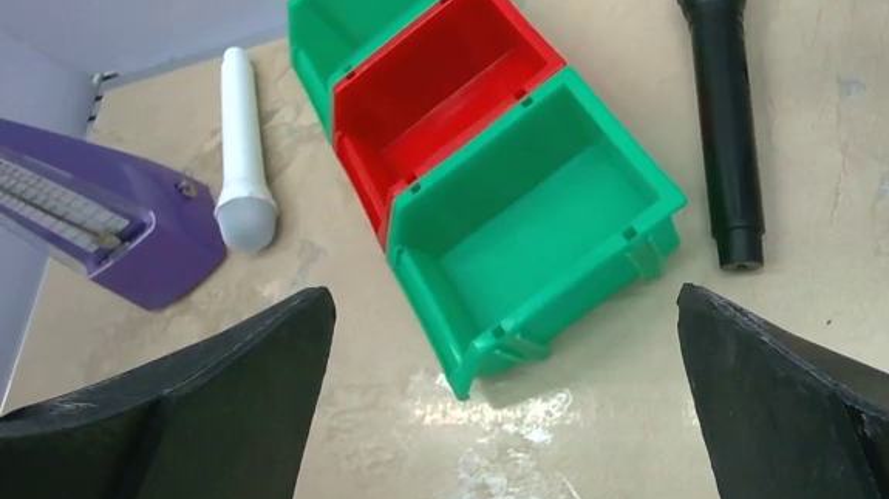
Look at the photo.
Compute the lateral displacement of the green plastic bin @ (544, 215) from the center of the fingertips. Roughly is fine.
right: 3 cm
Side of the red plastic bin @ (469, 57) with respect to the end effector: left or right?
left
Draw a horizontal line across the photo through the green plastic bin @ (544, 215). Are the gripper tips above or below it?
below
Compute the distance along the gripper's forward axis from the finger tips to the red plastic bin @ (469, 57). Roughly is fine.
33 cm
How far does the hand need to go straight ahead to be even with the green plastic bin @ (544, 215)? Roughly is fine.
20 cm
